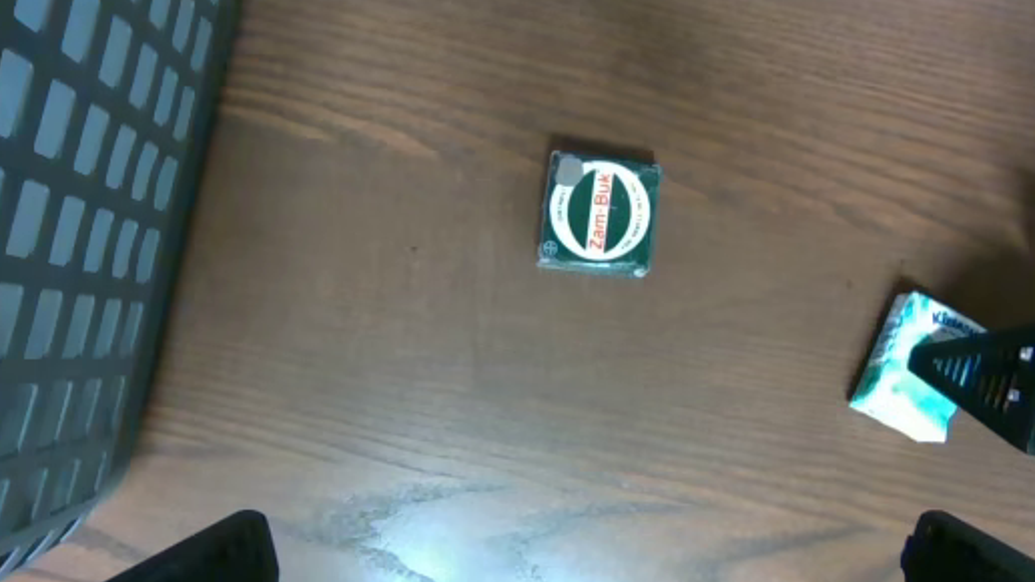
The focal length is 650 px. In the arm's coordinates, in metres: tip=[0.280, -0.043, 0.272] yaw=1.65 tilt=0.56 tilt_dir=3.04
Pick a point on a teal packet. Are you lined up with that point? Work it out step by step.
Teal packet: pixel (893, 396)
Spot straight below the gripper: (527, 425)
Error right in the picture ≈ 0.208 m
Error up in the picture ≈ 0.018 m
Picture right, in the arm's axes = (cos(yaw), sin(yaw)) = (cos(1.65), sin(1.65)) = (-0.079, 0.997)
Picture up, in the arm's axes = (-sin(yaw), cos(yaw)) = (-0.997, -0.079)
Move = error right × picture right + error up × picture up = 0.208 × (-0.079, 0.997) + 0.018 × (-0.997, -0.079) = (-0.034, 0.206) m
Goal = tip + move = (0.280, -0.043) + (-0.034, 0.206) = (0.246, 0.163) m
Length of the move = √((-0.034)² + 0.206²) = 0.209 m
Lined up (within 0.02 m)? 0.209 ≥ 0.02, so no
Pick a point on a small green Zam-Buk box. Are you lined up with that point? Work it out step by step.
Small green Zam-Buk box: pixel (604, 189)
Spot straight below the gripper: (527, 425)
Error right in the picture ≈ 0.040 m
Error up in the picture ≈ 0.131 m
Picture right, in the arm's axes = (cos(yaw), sin(yaw)) = (cos(1.65), sin(1.65)) = (-0.079, 0.997)
Picture up, in the arm's axes = (-sin(yaw), cos(yaw)) = (-0.997, -0.079)
Move = error right × picture right + error up × picture up = 0.040 × (-0.079, 0.997) + 0.131 × (-0.997, -0.079) = (-0.134, 0.030) m
Goal = tip + move = (0.280, -0.043) + (-0.134, 0.030) = (0.146, -0.013) m
Length of the move = √((-0.134)² + 0.030²) = 0.137 m
Lined up (within 0.02 m)? 0.137 ≥ 0.02, so no
